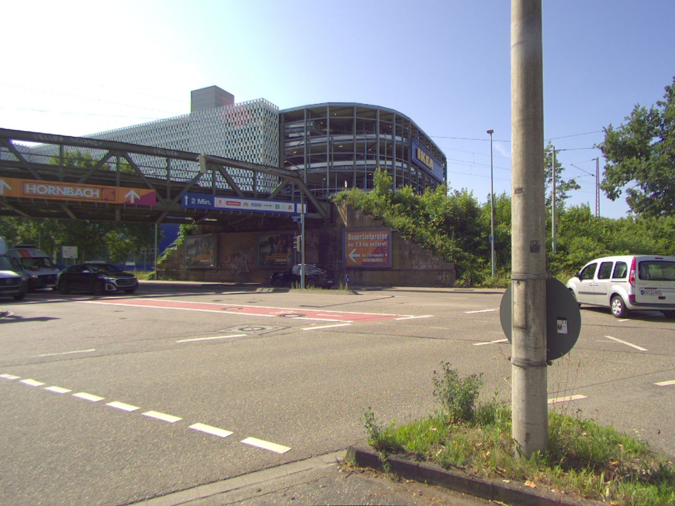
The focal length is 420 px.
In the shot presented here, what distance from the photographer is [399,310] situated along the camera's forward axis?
1385 centimetres

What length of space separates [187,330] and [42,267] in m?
21.8

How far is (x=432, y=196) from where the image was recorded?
32530mm

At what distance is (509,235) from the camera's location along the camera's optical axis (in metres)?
2.79

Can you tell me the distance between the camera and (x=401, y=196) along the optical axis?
34167mm

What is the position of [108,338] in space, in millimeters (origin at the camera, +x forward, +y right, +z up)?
(9673, -5153, -1858)

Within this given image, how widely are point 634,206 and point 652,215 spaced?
240 cm

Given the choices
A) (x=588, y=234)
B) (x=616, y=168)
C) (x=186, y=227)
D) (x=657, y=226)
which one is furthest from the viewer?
(x=657, y=226)

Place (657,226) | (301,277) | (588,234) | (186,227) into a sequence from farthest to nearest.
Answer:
(657,226), (186,227), (588,234), (301,277)

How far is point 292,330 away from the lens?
10387mm

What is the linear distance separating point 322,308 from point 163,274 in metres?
30.4

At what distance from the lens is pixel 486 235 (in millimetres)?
26904

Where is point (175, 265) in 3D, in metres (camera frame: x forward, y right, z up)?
(40.04, -15.17, -1.16)

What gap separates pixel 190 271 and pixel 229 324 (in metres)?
29.3

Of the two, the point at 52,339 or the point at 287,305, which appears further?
the point at 287,305

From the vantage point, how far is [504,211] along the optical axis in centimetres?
284

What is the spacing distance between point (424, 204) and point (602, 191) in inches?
1016

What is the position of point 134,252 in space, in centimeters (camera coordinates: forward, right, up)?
(5999, -2834, 6)

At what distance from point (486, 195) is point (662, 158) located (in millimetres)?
24877

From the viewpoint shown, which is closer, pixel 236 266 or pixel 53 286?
pixel 53 286

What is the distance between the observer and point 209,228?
129ft

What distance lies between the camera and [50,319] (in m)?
13.5

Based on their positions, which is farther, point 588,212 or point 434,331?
point 588,212
